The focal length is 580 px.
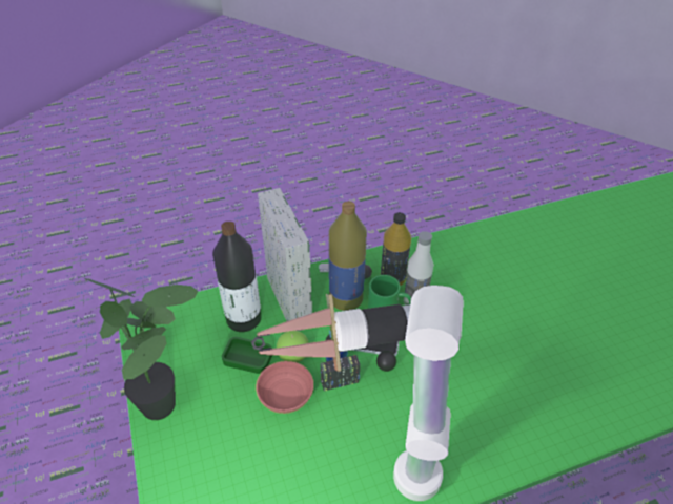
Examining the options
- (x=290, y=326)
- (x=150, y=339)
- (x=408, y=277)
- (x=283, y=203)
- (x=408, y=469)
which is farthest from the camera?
(x=408, y=277)

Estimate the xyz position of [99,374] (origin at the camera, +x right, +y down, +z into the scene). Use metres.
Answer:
(-0.975, 0.504, 2.389)

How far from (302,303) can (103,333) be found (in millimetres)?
431

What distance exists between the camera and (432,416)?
3.068 ft

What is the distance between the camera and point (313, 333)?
4.627 ft

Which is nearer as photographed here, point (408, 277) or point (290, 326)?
point (290, 326)

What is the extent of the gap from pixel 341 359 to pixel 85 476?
1350 millimetres

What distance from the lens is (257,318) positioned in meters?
1.41

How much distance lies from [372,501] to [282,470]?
0.19 meters

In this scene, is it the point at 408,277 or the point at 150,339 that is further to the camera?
the point at 408,277

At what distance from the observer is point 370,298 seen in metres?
1.39

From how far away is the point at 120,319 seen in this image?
101.7 cm

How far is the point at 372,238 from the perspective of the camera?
2.97 m

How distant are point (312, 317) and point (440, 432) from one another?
293mm

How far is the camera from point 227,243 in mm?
1233

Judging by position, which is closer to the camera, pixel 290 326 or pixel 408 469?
pixel 290 326

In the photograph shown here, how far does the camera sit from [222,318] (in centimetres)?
144.1

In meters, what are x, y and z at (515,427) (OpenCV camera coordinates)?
(0.383, 0.376, 1.235)

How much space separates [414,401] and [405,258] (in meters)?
0.56

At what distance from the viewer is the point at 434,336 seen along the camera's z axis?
77.4 centimetres

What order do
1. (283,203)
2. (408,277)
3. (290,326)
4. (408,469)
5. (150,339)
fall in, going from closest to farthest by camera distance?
(290,326) < (150,339) < (408,469) < (283,203) < (408,277)

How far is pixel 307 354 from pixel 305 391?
14.44 inches

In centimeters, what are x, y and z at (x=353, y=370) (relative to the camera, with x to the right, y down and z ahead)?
(3.8, 25.9, 126.9)
